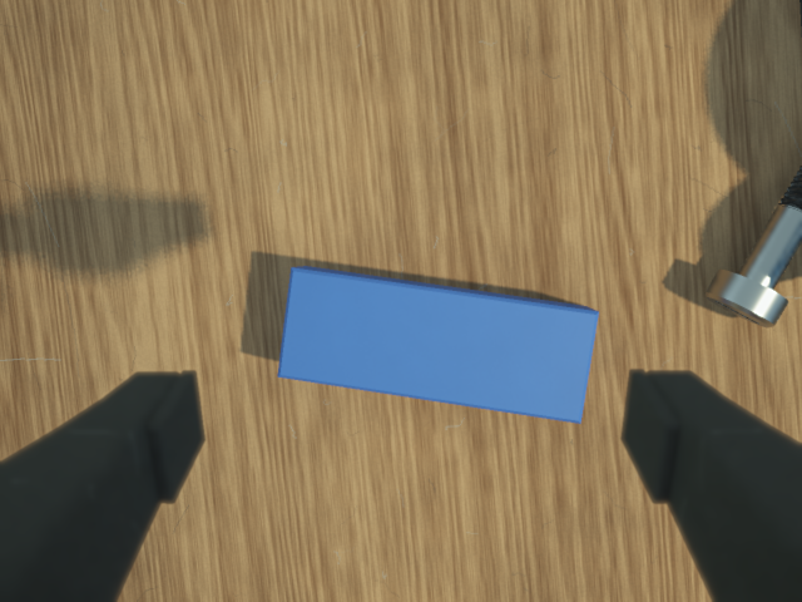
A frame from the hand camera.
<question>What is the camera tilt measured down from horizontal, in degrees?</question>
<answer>84 degrees</answer>
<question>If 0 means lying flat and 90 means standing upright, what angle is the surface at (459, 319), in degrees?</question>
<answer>0 degrees</answer>
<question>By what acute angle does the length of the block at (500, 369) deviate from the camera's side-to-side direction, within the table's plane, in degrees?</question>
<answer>8 degrees</answer>
